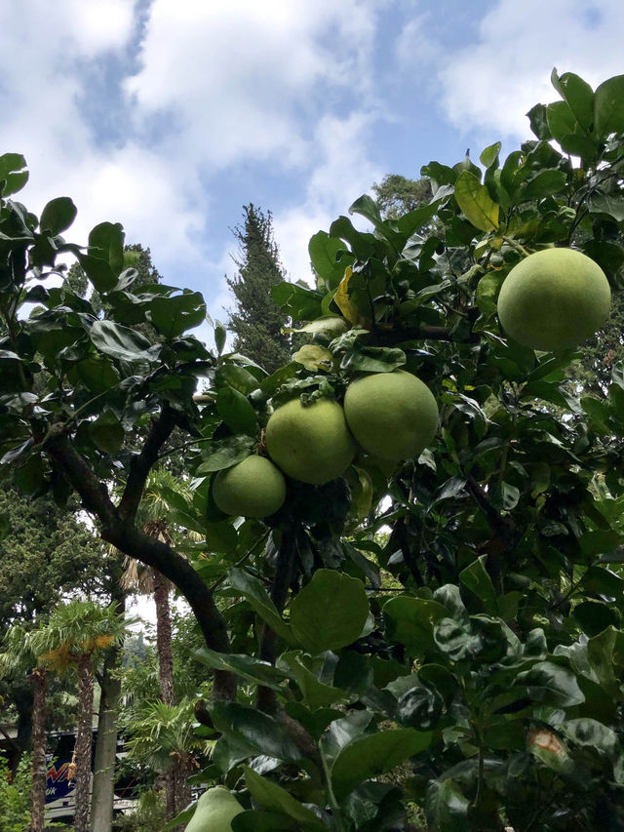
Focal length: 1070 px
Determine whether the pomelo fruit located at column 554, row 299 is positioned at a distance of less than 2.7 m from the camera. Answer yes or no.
Yes
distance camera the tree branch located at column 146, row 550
Approximately 1.71 m
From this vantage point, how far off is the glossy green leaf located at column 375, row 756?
Approximately 1.27 m
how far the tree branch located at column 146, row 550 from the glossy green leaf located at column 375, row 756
Approximately 0.59 m
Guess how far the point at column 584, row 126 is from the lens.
Approximately 1.74 m
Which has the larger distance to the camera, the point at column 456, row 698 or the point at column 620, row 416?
The point at column 620, row 416
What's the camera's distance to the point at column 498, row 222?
Approximately 1.80 m
